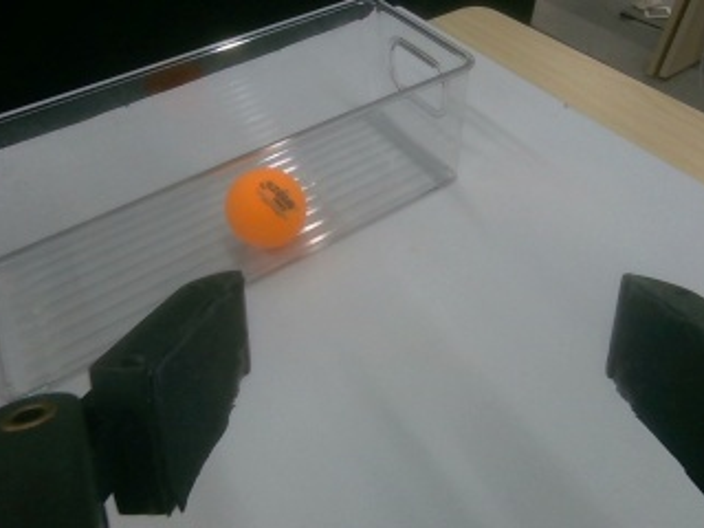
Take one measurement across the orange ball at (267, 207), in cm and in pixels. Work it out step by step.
Real size ≈ 3.7 cm
Edges: (225, 207), (304, 207)
Size in pixels = 304 − 225 = 79 px
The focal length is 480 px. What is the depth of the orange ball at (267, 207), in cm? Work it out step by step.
Depth = focal length × real size ÷ size in pixels = 480 × 3.7 ÷ 79 = 22.5 cm
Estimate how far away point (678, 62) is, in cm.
150.5
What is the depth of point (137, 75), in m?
0.240
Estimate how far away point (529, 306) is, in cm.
22.9
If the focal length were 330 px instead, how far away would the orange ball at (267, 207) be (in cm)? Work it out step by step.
Depth = focal length × real size ÷ size in pixels = 330 × 3.7 ÷ 79 = 15.5 cm
